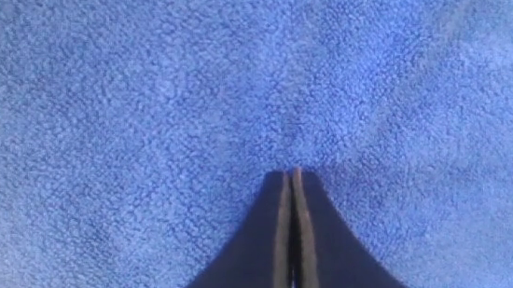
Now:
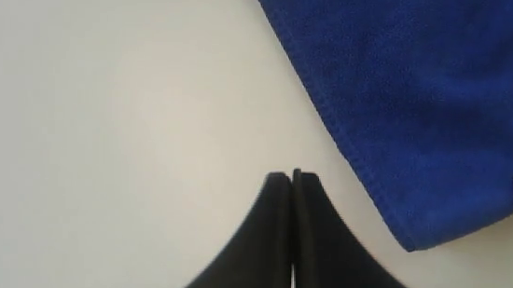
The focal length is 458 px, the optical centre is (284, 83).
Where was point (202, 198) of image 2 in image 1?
out of view
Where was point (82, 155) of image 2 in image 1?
out of view
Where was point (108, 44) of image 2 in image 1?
out of view
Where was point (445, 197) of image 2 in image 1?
out of view
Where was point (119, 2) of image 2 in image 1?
out of view
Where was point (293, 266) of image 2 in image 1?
on the gripper
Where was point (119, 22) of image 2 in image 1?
out of view
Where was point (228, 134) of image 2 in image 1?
out of view
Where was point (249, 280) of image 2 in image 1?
on the gripper
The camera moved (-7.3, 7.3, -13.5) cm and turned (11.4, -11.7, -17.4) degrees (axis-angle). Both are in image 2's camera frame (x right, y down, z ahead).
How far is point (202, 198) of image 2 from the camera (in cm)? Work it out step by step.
In image 1: out of view, so can't triangulate
Estimated depth: about 24.9 cm
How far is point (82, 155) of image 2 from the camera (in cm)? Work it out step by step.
In image 1: out of view, so can't triangulate
Estimated depth: about 25.1 cm
